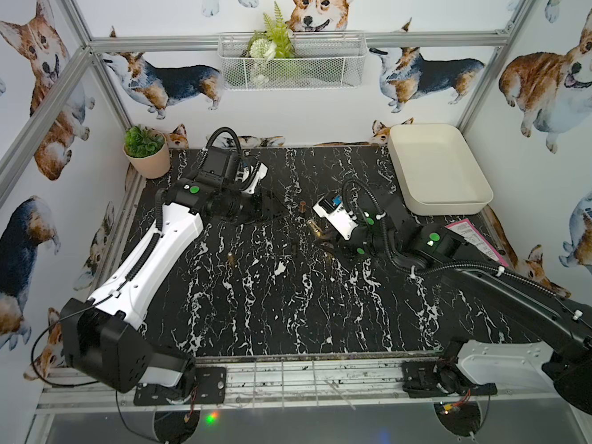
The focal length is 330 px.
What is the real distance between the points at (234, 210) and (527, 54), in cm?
90.8
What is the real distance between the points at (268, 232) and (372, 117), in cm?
53.9
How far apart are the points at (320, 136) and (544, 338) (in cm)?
91.1
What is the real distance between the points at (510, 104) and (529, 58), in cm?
13.7
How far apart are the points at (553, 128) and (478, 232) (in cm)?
34.9
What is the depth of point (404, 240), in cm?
56.5
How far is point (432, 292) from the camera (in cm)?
89.3
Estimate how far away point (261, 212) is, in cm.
65.7
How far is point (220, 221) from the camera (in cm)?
104.3
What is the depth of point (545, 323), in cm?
43.4
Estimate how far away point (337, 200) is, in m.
0.622
